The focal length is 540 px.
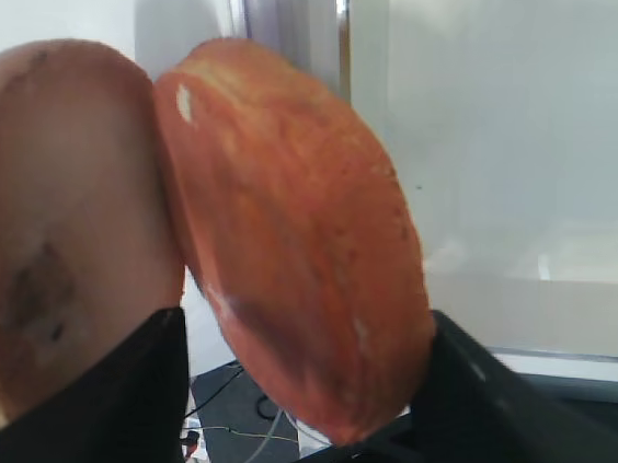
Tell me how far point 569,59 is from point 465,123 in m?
0.03

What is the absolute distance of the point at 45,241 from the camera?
0.10 m

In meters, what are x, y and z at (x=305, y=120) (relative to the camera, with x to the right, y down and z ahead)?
(-0.001, -0.019, 0.089)

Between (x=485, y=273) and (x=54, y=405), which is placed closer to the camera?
(x=54, y=405)

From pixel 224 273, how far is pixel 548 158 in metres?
0.10

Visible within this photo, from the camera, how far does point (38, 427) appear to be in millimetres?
73

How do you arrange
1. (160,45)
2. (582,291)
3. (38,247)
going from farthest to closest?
(582,291), (160,45), (38,247)

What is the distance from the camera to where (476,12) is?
138 millimetres

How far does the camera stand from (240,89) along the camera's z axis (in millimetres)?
94

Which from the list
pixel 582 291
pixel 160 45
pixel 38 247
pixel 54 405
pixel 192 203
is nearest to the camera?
pixel 54 405

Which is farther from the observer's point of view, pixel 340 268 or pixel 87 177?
pixel 87 177

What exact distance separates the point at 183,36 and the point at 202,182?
59 mm

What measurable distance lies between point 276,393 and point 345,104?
76 millimetres

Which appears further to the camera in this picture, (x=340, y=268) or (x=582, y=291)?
(x=582, y=291)

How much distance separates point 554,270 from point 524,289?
0.036 feet

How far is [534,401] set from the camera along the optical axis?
0.269 ft

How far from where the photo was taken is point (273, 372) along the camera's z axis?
0.427 feet

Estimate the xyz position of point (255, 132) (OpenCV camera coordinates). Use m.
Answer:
(-0.009, -0.017, 0.091)

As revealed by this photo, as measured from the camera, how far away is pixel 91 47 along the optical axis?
11.7 cm

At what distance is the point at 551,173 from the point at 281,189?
0.10 metres

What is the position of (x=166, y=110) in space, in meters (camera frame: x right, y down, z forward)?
(-0.033, -0.028, 0.122)

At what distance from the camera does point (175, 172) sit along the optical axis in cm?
13.4

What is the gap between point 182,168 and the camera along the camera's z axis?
5.06 inches
